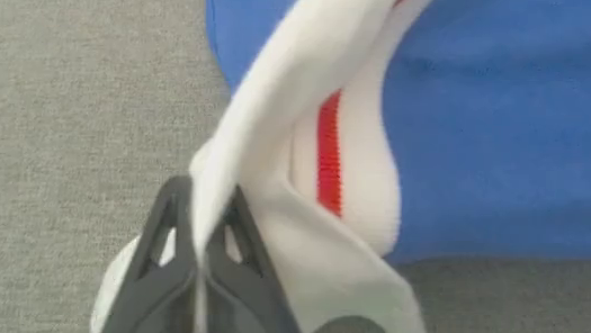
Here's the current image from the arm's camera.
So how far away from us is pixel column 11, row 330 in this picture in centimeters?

17.8 cm.

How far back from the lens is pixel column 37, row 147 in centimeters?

22.2 cm.

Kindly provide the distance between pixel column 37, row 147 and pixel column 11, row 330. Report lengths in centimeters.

7.7 cm.

